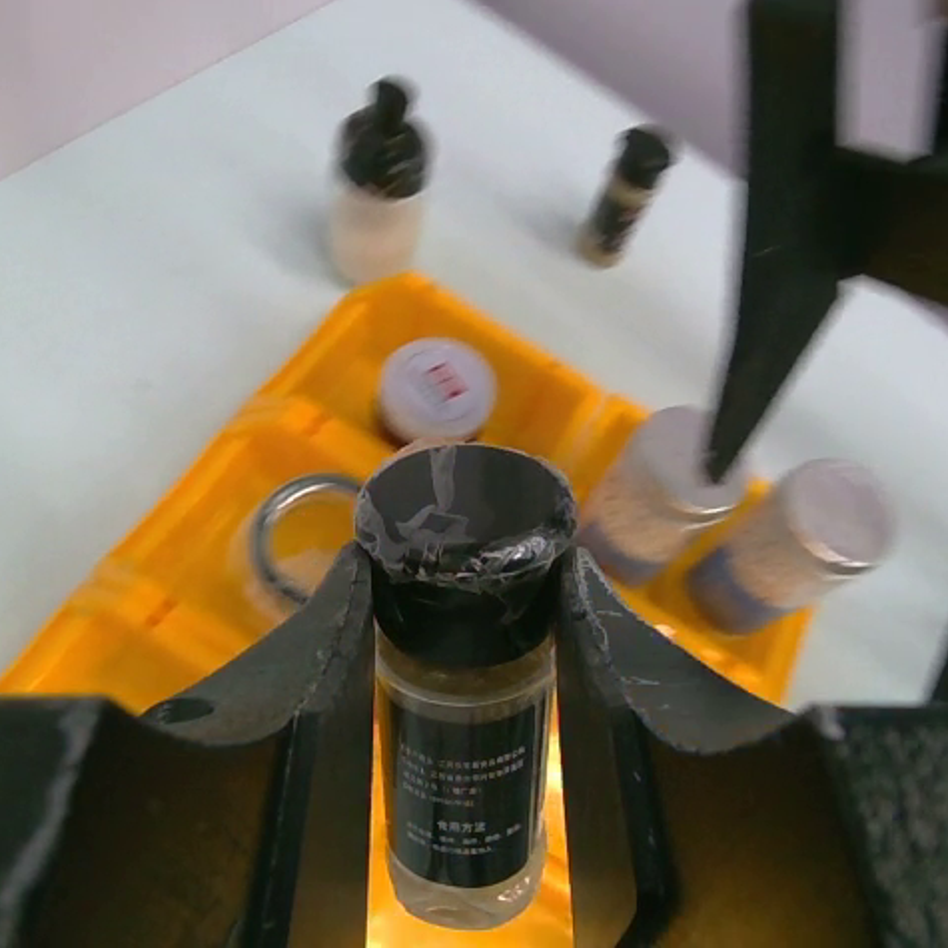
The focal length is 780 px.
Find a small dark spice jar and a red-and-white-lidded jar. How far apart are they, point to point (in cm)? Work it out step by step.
Small dark spice jar: at (627, 186), depth ≈ 54.8 cm
Red-and-white-lidded jar: at (434, 390), depth ≈ 41.4 cm
Gap across the image ≈ 20.3 cm
Depth gap = 54.8 - 41.4 = 13.4 cm
Straight-line distance = √(gap across the image² + depth gap²) = √(20.3² + 13.4²) = 24.3 cm
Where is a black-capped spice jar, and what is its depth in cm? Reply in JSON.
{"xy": [460, 769], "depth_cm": 14.6}
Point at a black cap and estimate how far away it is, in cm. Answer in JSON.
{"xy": [378, 180], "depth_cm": 47.1}
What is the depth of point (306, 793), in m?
0.064
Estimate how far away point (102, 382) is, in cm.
48.0
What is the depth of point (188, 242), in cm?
54.0
